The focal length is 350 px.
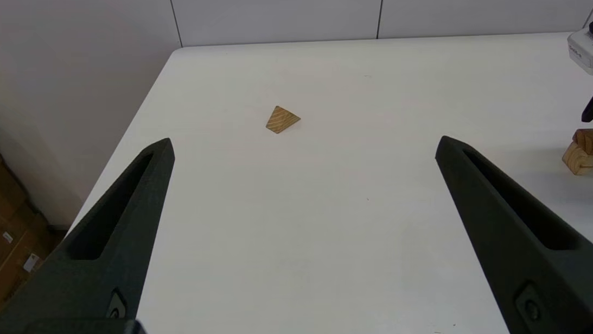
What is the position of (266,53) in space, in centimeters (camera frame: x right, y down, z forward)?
(-5.8, -22.0, 67.4)

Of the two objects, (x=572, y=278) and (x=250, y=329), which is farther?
(x=250, y=329)

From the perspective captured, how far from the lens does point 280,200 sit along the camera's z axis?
1.282 ft

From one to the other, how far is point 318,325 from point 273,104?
33.9 centimetres

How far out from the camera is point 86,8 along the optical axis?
25.44 inches

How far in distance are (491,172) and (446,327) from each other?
0.23 meters

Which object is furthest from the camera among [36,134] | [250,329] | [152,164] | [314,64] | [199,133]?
[36,134]

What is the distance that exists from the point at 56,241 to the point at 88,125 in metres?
0.61

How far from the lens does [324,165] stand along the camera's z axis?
0.43m

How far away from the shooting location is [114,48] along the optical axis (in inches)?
27.61

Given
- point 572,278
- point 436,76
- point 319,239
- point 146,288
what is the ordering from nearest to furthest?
point 572,278 < point 146,288 < point 319,239 < point 436,76

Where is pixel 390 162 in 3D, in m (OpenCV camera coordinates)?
(0.116, -0.006, 0.435)

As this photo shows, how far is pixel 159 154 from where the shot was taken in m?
0.10

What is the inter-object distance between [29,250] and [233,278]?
109.0cm

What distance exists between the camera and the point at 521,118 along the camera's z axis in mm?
501

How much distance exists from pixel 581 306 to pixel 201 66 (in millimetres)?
650

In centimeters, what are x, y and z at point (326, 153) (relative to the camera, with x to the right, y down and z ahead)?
(3.8, -1.7, 44.8)

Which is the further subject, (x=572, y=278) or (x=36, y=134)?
(x=36, y=134)

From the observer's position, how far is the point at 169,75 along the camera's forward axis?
0.62m

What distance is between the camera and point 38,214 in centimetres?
110.5

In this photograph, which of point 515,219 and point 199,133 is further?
point 199,133

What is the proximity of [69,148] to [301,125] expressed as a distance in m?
0.70

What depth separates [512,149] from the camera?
450mm
